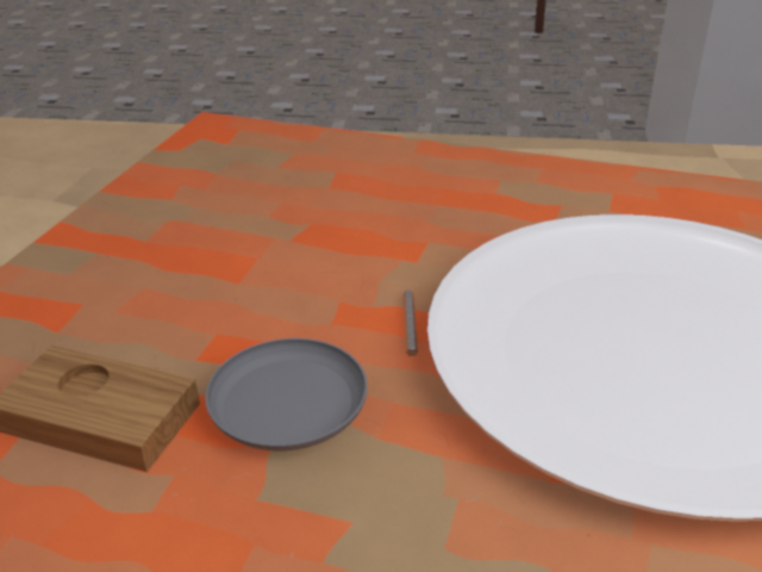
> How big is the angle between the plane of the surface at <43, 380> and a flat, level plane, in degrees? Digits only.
0
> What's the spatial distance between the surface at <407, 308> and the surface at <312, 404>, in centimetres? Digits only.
8.0
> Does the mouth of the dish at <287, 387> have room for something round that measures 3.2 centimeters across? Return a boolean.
True
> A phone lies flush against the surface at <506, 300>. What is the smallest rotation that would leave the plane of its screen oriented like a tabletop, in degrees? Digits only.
13
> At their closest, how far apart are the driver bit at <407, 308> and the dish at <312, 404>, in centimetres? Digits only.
2.8
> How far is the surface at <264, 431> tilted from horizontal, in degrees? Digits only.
0
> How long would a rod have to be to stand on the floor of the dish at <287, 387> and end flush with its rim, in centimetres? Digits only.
0.8
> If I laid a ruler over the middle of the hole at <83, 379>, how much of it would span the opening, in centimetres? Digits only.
2.1
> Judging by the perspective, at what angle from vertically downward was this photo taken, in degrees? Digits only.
56
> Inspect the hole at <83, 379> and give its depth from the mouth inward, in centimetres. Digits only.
0.5
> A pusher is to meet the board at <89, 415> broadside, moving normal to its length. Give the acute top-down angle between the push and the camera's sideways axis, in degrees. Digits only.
70
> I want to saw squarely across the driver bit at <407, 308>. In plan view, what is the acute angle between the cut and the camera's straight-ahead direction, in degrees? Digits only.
89
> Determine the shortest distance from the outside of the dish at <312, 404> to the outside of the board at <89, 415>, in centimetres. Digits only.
0.5
